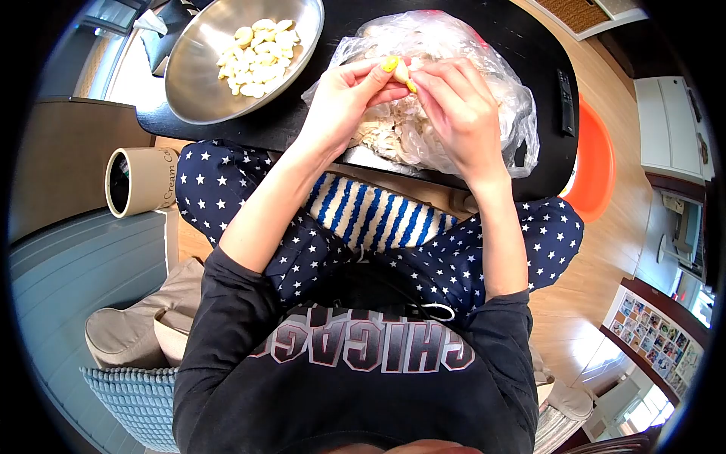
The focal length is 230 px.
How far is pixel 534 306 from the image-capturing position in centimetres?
86.7

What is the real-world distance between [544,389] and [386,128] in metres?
0.917

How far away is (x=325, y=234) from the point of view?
0.423m

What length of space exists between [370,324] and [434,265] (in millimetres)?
235

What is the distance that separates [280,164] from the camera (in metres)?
0.204

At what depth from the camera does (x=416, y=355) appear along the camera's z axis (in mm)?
225

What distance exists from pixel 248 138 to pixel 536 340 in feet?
4.828

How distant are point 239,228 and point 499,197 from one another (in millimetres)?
285

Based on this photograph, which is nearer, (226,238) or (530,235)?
(226,238)

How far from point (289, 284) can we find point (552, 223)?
17.38 inches

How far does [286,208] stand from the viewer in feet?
0.782

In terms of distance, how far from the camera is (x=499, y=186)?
0.653 feet

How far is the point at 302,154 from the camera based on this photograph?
0.191 metres

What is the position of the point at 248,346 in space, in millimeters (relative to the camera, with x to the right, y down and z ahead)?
(-131, 124, 214)

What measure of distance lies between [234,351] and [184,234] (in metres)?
0.859

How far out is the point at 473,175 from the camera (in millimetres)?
197

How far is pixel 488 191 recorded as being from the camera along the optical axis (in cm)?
20.3

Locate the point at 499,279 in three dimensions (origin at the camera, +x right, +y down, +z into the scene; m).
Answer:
(0.178, 0.058, 0.269)

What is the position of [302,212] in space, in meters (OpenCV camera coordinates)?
(-0.112, -0.041, 0.403)
